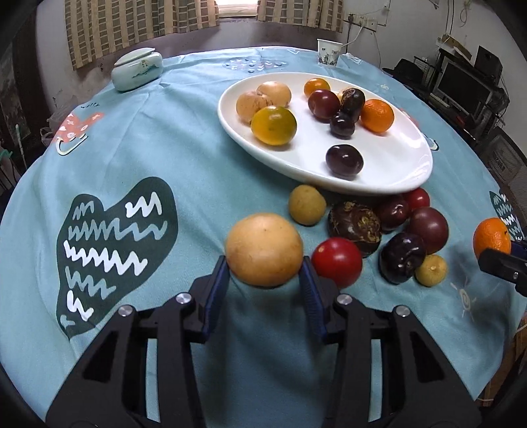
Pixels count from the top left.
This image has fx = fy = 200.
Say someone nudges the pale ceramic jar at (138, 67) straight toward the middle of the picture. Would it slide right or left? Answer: right
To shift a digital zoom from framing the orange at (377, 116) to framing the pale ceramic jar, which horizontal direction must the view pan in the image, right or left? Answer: left
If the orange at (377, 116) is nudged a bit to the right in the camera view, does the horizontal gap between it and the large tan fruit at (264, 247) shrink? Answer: no
